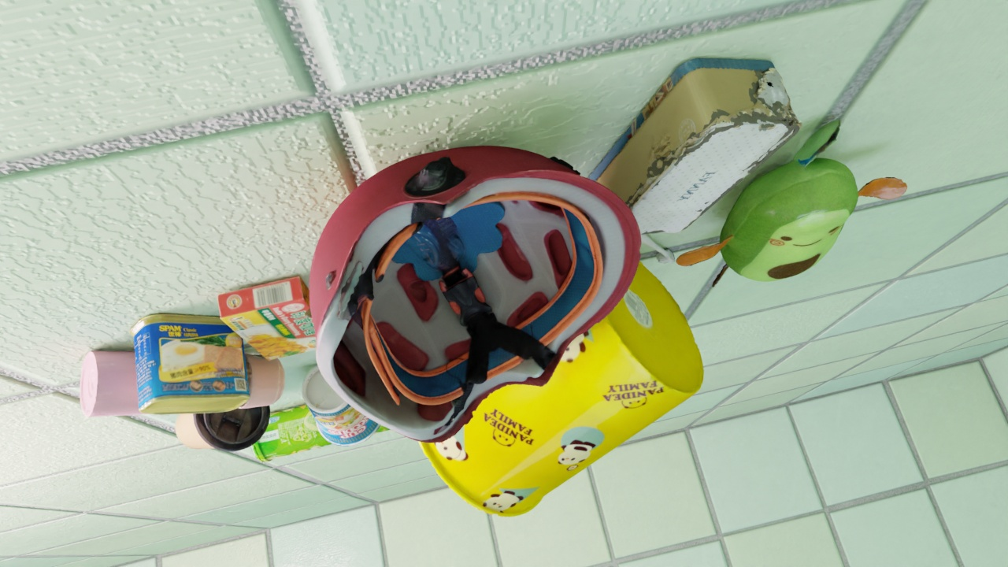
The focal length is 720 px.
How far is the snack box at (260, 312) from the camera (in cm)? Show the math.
Edge pixels: (220, 318), (308, 299)
Actual span across the line of sight ~ 9.1 cm
Span in the image = sqrt((308 - 220)**2 + (318 - 299)**2) = 90 px
Distance from the camera = focal length * actual span / span in the image = 720 * 9.1 / 90 = 72.8 cm
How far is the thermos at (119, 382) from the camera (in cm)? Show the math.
Edge pixels: (80, 382), (284, 382)
Actual span across the line of sight ~ 22.1 cm
Span in the image = 284 - 80 = 204 px
Distance from the camera = focal length * actual span / span in the image = 720 * 22.1 / 204 = 78.0 cm
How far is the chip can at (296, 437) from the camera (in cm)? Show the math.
Edge pixels: (253, 449), (320, 432)
Actual span across the line of sight ~ 10.5 cm
Span in the image = sqrt((320 - 253)**2 + (449 - 432)**2) = 69 px
Distance from the camera = focal length * actual span / span in the image = 720 * 10.5 / 69 = 109.6 cm
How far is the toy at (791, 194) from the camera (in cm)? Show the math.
Edge pixels: (677, 258), (840, 128)
Actual span across the line of sight ~ 20.7 cm
Span in the image = sqrt((840 - 677)**2 + (258 - 128)**2) = 208 px
Distance from the camera = focal length * actual span / span in the image = 720 * 20.7 / 208 = 71.7 cm
